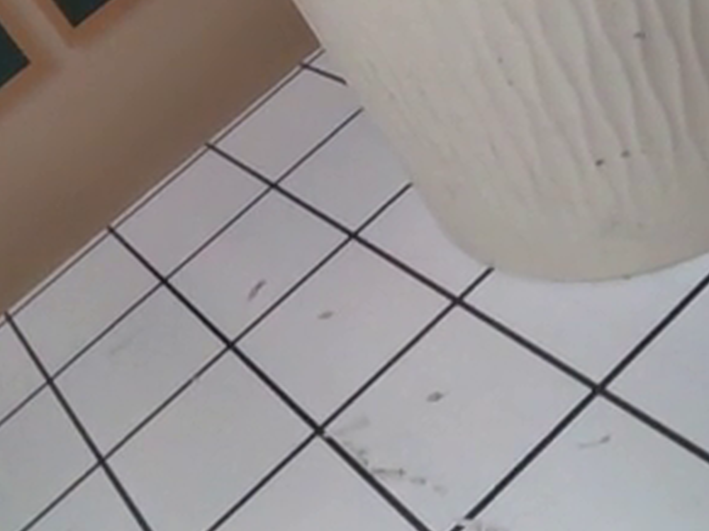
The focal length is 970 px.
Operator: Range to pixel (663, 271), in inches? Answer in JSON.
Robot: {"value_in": 18.5}
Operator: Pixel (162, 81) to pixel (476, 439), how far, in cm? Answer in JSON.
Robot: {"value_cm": 46.2}
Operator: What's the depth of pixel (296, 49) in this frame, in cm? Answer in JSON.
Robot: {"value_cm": 78.9}
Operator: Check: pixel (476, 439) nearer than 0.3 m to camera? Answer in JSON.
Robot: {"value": false}
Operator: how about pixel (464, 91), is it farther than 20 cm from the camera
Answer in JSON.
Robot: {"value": true}
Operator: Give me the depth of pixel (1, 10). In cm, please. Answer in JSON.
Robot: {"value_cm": 69.5}
